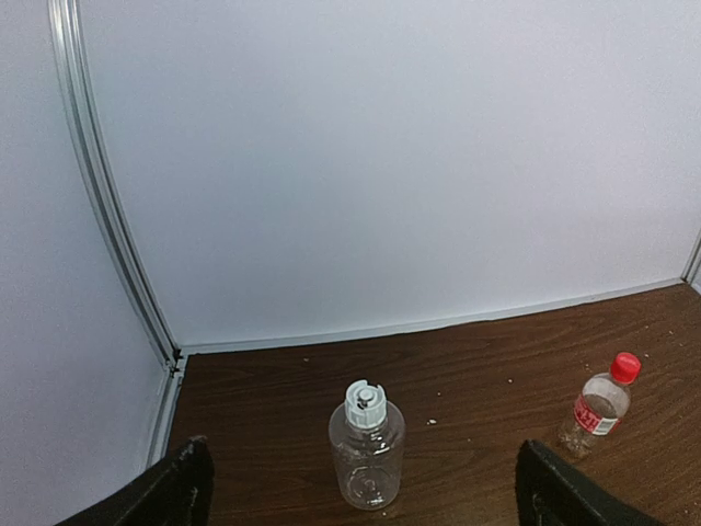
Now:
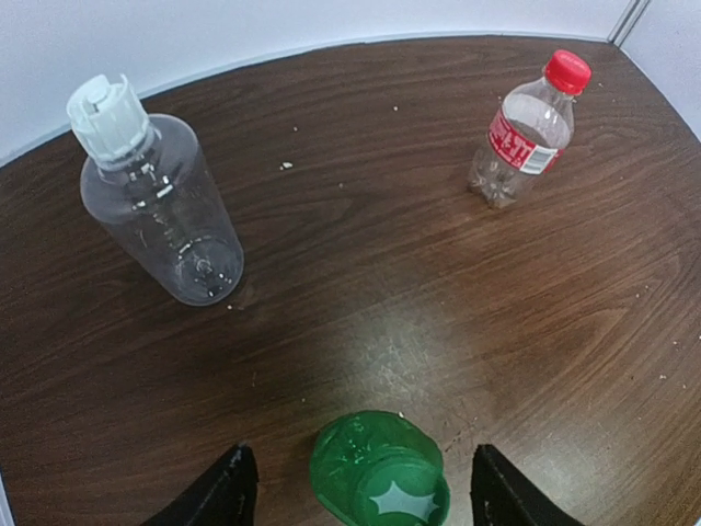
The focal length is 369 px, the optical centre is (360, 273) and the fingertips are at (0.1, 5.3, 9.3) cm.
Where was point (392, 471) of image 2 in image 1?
out of view
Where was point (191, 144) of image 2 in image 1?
[400, 422]
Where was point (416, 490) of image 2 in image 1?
out of view
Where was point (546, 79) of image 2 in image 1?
[610, 374]
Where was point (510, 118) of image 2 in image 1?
[590, 393]
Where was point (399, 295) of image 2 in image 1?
[502, 518]
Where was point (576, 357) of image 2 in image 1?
out of view
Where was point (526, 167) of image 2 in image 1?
[596, 431]
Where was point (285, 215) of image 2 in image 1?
[429, 458]
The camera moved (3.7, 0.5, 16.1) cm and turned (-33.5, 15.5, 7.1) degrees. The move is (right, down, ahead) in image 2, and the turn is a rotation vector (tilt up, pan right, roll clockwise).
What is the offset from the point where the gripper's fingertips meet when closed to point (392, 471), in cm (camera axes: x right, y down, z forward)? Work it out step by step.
Match in image 1: out of view, so can't triangulate
Depth by eye ≈ 10.7 cm
Right of the camera ≈ 1.0 cm
Down from the camera ≈ 6.4 cm
From the fingertips = (right, down, depth) - fingertips = (1.0, 6.4, 10.7) - (0.1, 5.3, 9.3) = (0.9, 1.1, 1.4) cm
Is that point where the fingertips would close? maybe
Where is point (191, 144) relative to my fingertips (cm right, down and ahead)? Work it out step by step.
Match in image 1: (400, 422)
Lens distortion: too large to triangulate
Depth by eye ≈ 16.4 cm
Right of the camera ≈ -8.5 cm
Down from the camera ≈ -6.5 cm
From the fingertips = (right, down, depth) - fingertips = (-8.5, -6.5, 16.4) - (0.1, 5.3, 9.3) = (-8.6, -11.8, 7.1) cm
Is that point where the fingertips would close? no
